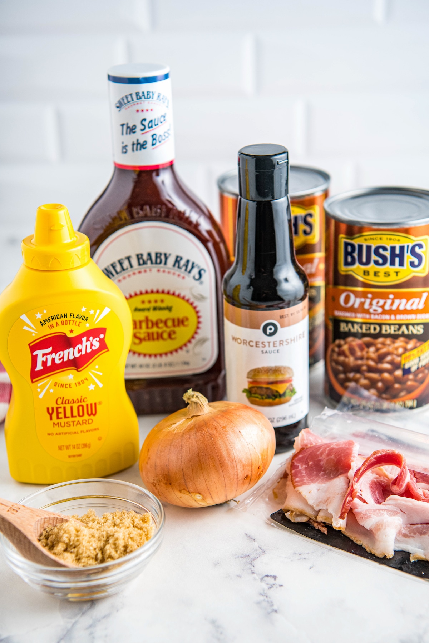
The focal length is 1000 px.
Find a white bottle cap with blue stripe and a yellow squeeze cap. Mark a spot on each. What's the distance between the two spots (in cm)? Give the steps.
White bottle cap with blue stripe: at (141, 115), depth ≈ 70.2 cm
Yellow squeeze cap: at (54, 241), depth ≈ 66.3 cm
Difference in the image plane ≈ 10.7 cm
Depth difference = 70.2 - 66.3 = 3.9 cm
Distance = √(difference in the image plane² + depth difference²) = √(10.7² + 3.9²) = 11.4 cm
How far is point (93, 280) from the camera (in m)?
0.68
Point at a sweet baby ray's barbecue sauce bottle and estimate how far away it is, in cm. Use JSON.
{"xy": [159, 250], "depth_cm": 74.0}
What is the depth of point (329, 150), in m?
0.96
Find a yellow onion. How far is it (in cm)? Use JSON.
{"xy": [206, 452], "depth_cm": 64.6}
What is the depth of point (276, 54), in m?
0.91
